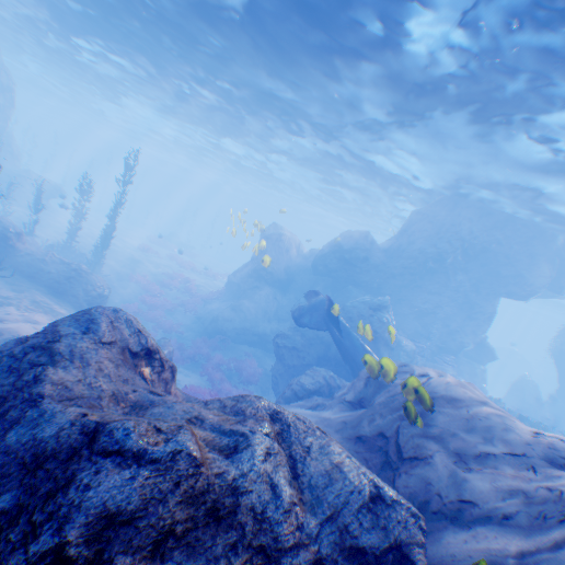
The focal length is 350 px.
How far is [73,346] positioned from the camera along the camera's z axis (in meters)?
4.08

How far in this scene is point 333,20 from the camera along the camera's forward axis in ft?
39.1

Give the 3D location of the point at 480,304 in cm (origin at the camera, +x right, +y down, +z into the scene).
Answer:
(1313, 161, 2407)

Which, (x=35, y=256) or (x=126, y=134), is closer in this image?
(x=35, y=256)

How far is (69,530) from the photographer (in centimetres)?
200

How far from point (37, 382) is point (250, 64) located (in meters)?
17.7

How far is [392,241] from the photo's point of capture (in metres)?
24.1

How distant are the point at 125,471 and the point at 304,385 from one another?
10262mm

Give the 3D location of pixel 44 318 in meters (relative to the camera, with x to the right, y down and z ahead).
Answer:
(-8.00, 1.22, 11.28)

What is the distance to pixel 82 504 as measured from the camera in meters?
2.10

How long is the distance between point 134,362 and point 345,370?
1230cm

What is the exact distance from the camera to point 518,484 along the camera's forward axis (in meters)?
4.63

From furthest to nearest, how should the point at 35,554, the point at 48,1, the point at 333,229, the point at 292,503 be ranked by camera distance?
the point at 333,229, the point at 48,1, the point at 292,503, the point at 35,554

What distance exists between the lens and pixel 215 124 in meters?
30.0

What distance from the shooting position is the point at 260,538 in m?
2.77

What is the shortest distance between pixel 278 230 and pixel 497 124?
15259 millimetres

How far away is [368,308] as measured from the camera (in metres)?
18.8

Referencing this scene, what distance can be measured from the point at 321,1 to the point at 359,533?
44.4 ft

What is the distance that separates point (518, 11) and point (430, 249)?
14.9 m

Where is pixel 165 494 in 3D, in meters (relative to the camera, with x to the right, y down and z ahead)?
(-0.85, 1.55, 2.41)

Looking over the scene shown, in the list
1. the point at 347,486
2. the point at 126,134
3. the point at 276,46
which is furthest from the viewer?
the point at 126,134

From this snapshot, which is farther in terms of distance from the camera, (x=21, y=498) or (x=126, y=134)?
(x=126, y=134)
